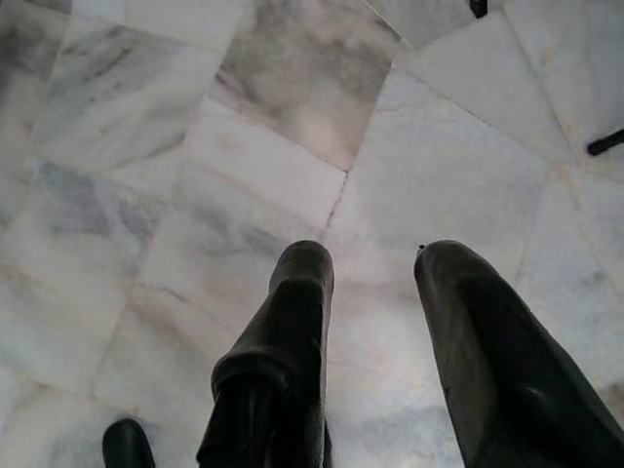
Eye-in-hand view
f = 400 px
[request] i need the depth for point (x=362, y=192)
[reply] 68.2 cm.
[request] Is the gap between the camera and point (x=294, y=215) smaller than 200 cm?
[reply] Yes.
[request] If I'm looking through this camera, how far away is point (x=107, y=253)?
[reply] 68.7 cm.
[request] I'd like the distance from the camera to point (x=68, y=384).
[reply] 64.4 cm.
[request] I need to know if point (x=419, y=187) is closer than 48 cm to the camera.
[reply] No.
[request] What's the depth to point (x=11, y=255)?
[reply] 70.0 cm.
